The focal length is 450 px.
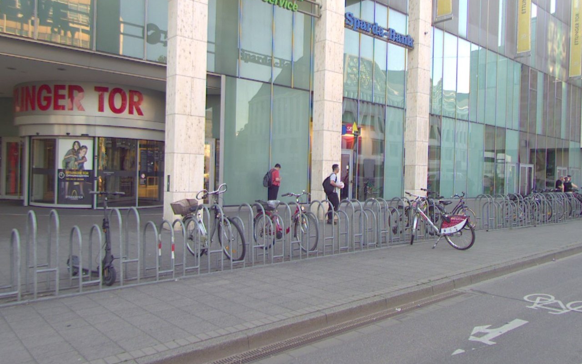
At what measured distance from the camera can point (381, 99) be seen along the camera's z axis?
21.1m

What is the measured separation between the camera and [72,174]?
49.7ft

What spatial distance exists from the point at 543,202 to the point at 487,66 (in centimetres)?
1603

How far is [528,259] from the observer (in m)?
7.95

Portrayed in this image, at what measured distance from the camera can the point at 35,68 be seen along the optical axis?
43.3 feet

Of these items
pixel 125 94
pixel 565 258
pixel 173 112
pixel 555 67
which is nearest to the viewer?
pixel 565 258

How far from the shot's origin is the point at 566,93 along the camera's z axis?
36567mm

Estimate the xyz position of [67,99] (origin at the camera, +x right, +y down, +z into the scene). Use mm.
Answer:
(-7350, -2607, 14617)

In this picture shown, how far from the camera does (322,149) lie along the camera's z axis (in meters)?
14.2

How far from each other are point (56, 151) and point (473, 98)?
22441 mm

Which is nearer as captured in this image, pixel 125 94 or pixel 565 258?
pixel 565 258

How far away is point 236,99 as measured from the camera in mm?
15797

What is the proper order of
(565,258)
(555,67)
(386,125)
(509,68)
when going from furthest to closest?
1. (555,67)
2. (509,68)
3. (386,125)
4. (565,258)

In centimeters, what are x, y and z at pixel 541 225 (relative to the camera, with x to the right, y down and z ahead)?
(745, 124, 1370)

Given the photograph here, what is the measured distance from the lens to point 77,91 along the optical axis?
14650 mm

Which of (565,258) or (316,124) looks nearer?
(565,258)

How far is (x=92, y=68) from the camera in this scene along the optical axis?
13096 mm

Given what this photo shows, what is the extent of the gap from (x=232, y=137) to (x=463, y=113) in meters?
16.0

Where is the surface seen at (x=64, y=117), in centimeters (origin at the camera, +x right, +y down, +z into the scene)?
(-751, -207, 1469)

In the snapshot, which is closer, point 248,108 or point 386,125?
point 248,108

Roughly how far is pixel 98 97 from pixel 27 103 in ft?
8.26

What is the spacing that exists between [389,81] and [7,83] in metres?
15.9

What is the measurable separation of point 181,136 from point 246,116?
5485mm
